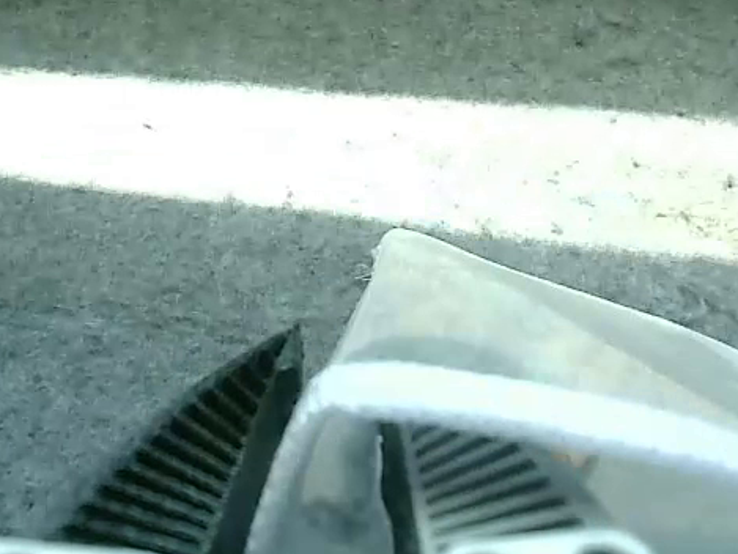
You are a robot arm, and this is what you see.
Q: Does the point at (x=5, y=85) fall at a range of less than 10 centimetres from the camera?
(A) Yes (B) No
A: (B)
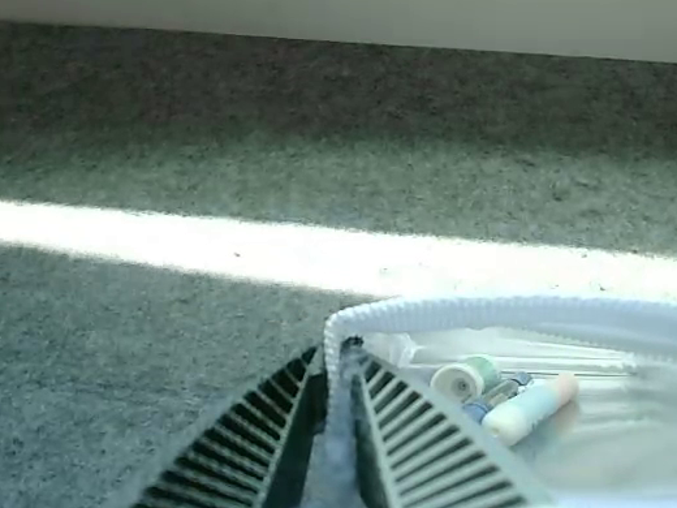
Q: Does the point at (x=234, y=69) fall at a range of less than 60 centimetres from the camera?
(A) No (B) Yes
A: (B)
